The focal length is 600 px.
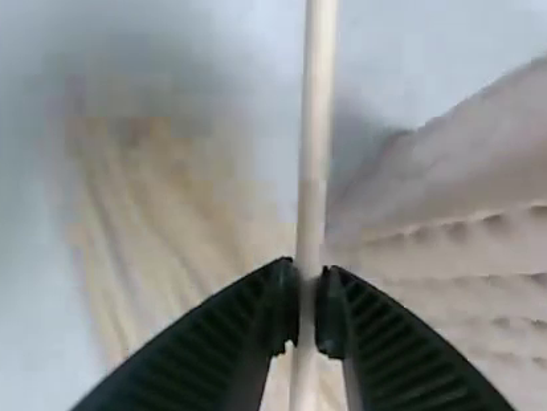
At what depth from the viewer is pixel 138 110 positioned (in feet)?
0.77

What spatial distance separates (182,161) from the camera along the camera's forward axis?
0.770ft

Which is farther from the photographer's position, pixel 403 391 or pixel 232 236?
pixel 232 236

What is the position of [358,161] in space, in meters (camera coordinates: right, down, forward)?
(0.036, -0.019, 0.249)

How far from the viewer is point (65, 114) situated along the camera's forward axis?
227 millimetres

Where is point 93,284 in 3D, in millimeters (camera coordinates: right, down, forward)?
(-63, 28, 220)

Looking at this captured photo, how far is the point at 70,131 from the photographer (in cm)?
22.7

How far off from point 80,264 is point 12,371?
4.0 cm

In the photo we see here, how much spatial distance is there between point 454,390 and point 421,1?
0.22 metres

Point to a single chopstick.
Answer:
(319, 61)

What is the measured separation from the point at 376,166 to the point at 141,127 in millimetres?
92

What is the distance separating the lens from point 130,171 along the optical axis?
9.03 inches

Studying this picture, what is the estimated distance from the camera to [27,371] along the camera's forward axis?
0.691 feet

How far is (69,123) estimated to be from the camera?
0.23 m

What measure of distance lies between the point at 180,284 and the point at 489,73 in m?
0.17

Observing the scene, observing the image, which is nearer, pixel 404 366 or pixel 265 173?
pixel 404 366

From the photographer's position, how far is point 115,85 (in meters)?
0.23
